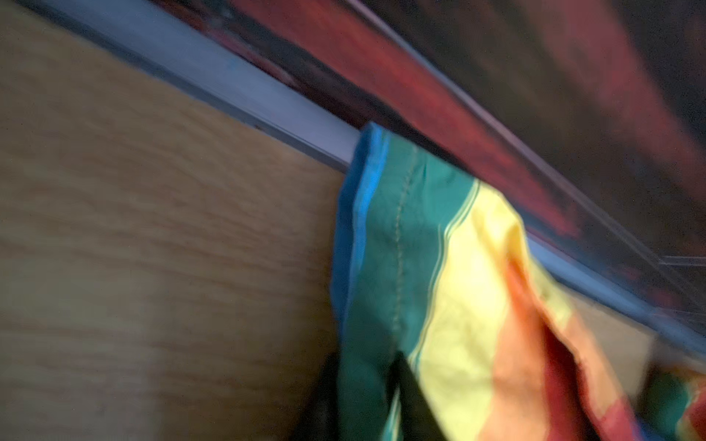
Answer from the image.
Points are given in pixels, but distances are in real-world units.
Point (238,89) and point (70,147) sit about 54mm from each other.
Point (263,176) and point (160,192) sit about 33mm from each other.
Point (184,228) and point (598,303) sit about 324mm from each other.
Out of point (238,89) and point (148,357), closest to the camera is point (148,357).
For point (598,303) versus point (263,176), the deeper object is point (598,303).
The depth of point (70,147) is 71mm.
